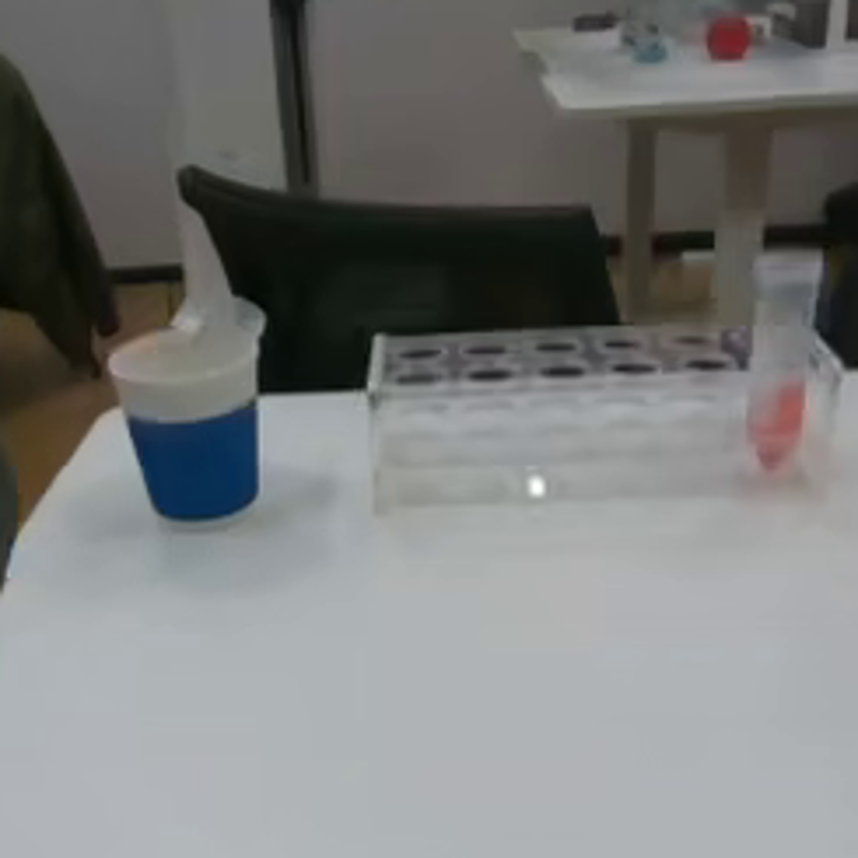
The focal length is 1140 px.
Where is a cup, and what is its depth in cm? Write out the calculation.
Position in the image: (183, 372)
Edge pixels: (179, 324), (238, 514)
Size in the image = sqrt((238 - 179)^2 + (514 - 324)^2) = 199 px
Physical size: about 11.3 cm
Depth = focal length * physical size / size in the image = 1140 * 11.3 / 199 = 64.7 cm
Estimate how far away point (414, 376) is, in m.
0.61
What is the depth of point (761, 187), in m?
1.77
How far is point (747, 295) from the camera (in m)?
1.84
